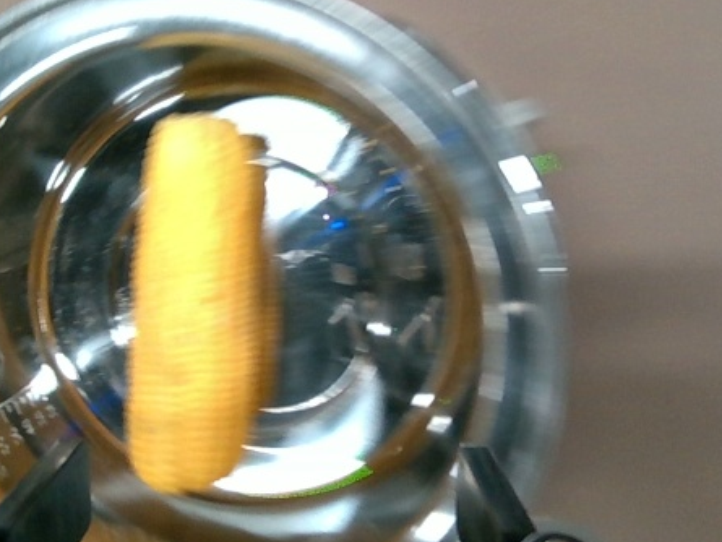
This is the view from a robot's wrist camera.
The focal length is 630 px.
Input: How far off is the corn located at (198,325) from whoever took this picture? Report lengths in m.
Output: 0.215
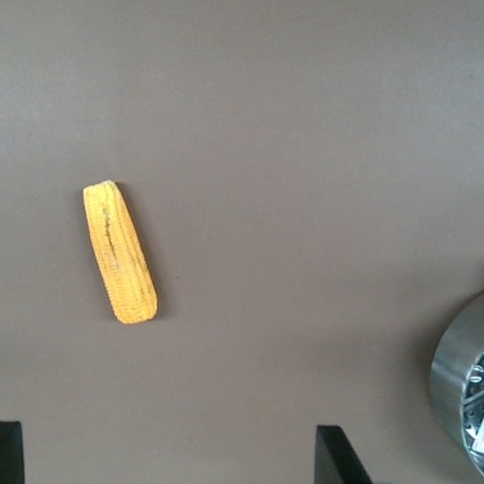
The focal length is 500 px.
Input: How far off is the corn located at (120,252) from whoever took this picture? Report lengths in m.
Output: 0.515
